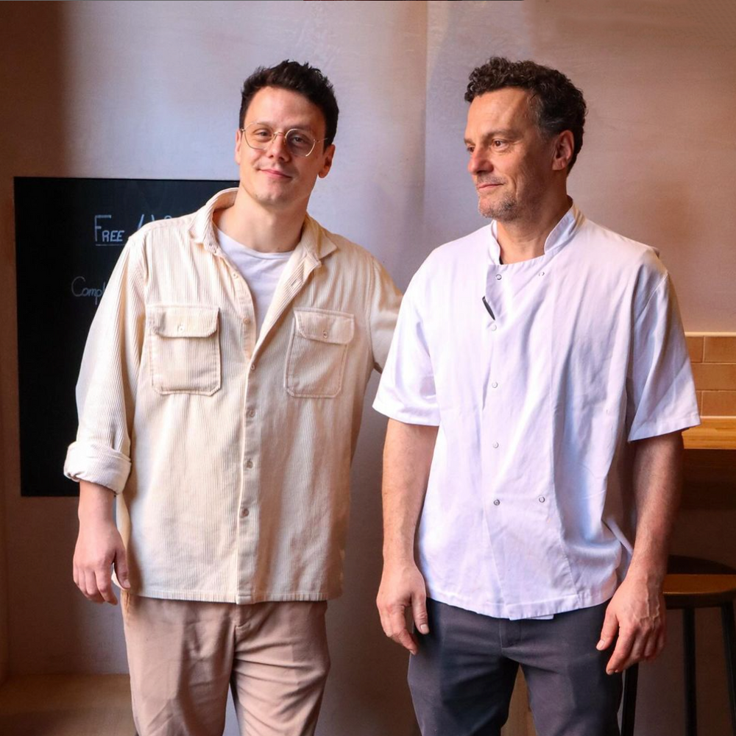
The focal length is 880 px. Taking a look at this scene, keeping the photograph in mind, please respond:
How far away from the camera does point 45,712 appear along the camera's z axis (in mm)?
2377

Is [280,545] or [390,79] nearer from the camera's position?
[280,545]

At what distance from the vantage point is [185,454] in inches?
72.4

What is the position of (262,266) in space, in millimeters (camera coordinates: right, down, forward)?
(-230, -220, 1911)

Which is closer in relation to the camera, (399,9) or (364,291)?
(364,291)

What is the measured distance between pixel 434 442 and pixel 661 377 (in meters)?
0.45

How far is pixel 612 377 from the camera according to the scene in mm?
1523

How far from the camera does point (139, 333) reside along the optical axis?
1.86 meters

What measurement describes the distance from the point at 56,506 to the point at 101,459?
34.0 inches

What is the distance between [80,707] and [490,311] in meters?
1.65

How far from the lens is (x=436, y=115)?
2436mm

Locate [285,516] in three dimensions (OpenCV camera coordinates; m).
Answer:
(-0.18, 0.32, 1.90)

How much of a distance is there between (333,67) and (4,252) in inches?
41.3

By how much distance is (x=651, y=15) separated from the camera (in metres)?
2.42

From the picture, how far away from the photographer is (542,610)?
60.4 inches

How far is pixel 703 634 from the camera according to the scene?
257cm

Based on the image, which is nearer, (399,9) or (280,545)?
(280,545)

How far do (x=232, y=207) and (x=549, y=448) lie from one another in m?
0.90

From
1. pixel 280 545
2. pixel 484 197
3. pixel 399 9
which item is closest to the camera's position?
pixel 484 197

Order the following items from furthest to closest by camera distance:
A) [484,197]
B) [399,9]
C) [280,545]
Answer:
[399,9], [280,545], [484,197]

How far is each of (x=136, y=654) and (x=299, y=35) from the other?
165 cm

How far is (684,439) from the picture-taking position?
216 cm

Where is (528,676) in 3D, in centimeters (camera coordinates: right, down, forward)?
(30, 57, 161)
